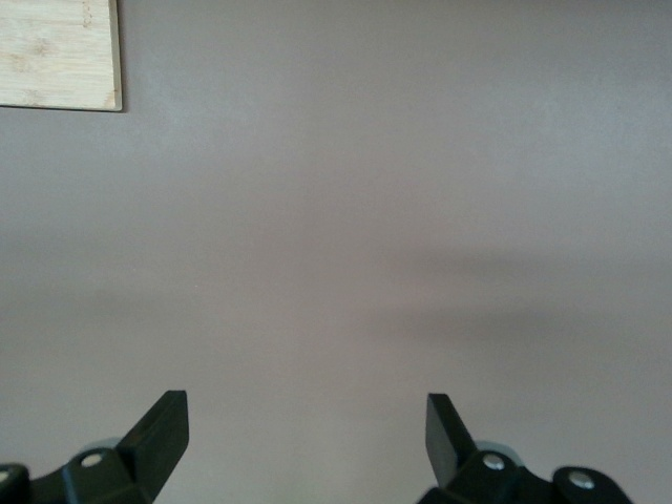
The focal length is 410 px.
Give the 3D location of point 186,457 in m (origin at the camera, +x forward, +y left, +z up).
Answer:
(0.606, 0.229, -0.306)

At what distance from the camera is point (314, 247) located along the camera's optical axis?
1.756 ft

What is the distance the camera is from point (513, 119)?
0.499 m

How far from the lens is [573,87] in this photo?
1.610ft

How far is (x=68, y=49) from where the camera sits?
1.551 feet

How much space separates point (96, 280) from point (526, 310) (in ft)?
1.926

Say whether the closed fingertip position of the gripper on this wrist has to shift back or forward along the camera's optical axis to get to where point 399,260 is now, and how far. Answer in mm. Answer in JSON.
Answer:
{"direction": "forward", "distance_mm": 375}

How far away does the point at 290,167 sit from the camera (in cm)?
51.3

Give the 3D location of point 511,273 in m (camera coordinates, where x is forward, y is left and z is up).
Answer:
(0.542, -0.232, -0.027)

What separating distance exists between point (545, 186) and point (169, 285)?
1.675 ft

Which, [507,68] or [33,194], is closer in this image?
[507,68]

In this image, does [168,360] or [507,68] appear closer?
[507,68]

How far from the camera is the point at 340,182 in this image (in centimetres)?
51.7

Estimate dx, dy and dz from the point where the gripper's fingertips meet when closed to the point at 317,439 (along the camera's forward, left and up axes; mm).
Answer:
(435, 20, -215)

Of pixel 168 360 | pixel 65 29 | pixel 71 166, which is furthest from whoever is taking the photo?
pixel 168 360

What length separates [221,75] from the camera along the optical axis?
19.26 inches

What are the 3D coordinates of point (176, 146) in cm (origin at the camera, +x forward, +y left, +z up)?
(50.8, 20.3, 13.5)

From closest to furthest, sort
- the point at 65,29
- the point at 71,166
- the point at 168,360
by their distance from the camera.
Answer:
1. the point at 65,29
2. the point at 71,166
3. the point at 168,360

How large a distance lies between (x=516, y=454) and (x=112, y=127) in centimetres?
71.9

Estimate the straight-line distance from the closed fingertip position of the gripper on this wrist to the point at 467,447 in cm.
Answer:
6.9

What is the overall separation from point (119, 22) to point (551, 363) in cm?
71.3

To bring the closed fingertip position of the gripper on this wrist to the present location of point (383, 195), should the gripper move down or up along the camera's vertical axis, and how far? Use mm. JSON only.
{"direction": "up", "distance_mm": 134}

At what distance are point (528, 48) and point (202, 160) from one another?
16.54 inches

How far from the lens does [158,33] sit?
47.9cm

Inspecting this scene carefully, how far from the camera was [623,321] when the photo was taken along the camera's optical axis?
1.825ft

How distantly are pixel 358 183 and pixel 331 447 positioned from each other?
1.278 ft
